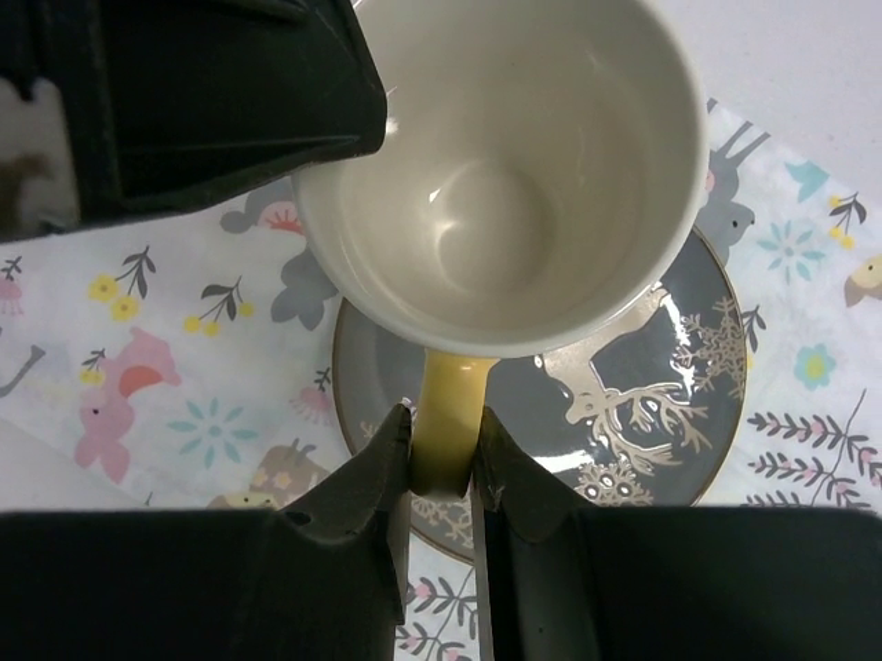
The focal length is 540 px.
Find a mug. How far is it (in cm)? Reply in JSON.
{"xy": [525, 200], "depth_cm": 14.3}
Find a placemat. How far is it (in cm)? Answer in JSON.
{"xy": [185, 327], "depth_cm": 27.1}
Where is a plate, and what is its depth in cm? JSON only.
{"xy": [629, 412], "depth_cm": 28.6}
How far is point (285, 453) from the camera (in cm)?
27.7
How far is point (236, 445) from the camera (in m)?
0.274
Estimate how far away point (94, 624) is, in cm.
3.0
